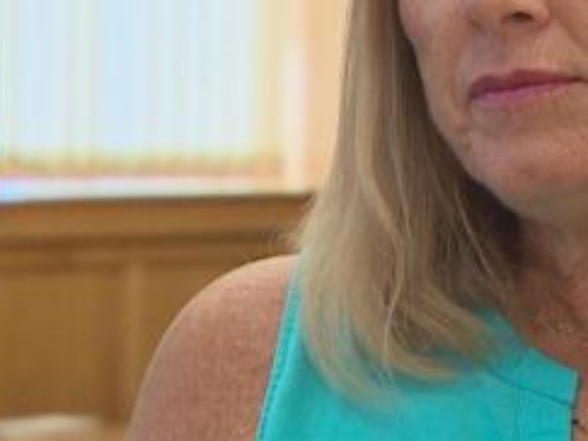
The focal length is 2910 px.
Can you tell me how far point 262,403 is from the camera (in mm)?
1554

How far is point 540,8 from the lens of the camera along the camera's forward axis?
1.45 meters

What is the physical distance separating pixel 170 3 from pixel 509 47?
551 centimetres

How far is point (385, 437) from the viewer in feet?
5.00

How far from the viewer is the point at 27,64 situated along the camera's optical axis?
667 cm

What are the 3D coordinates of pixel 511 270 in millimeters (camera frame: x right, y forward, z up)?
(119, 1587, -27)

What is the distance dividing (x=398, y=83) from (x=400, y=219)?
7 cm

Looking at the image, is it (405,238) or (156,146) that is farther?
(156,146)

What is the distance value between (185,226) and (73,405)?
50 cm

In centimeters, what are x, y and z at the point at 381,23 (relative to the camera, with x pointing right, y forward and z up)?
(5, 156, 11)

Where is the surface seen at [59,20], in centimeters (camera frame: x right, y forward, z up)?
(-54, 672, 46)

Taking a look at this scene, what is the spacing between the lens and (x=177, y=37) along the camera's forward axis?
6947mm

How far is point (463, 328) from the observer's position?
5.02ft

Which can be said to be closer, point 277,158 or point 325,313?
point 325,313

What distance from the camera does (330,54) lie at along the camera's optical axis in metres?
7.18

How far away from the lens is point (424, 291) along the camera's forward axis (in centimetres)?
154

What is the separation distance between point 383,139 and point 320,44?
5.63m

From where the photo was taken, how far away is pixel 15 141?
665 cm

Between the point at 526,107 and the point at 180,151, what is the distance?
5.53m

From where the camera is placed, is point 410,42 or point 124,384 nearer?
point 410,42

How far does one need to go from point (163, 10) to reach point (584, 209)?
5.47 m
